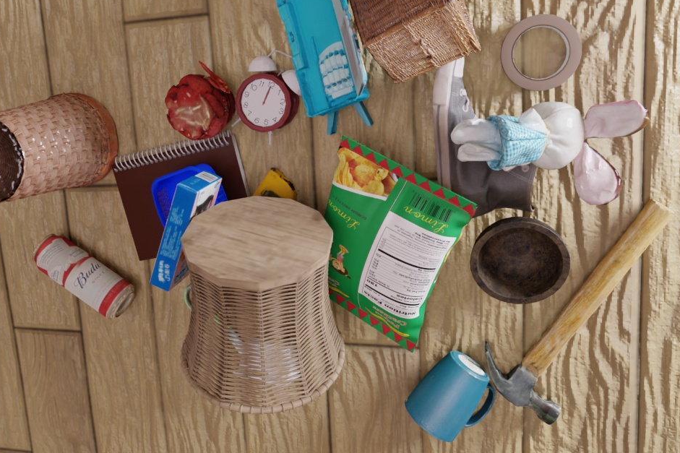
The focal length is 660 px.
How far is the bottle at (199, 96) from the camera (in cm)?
93.8
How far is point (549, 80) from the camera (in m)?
0.82
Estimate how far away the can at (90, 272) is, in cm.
108.1
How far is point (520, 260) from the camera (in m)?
0.85
